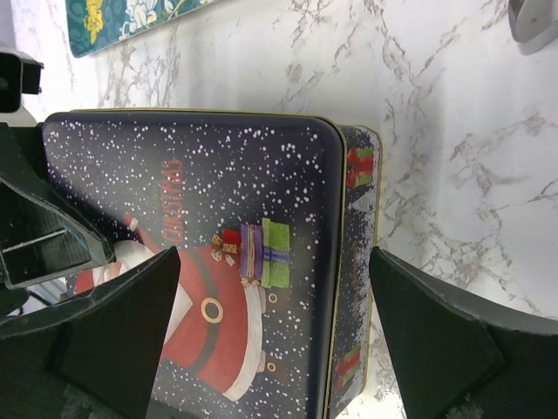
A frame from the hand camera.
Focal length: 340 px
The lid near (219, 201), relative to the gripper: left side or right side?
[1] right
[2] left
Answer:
[2] left
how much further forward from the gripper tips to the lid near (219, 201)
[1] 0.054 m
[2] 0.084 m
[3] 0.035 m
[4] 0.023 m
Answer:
[4] 0.023 m
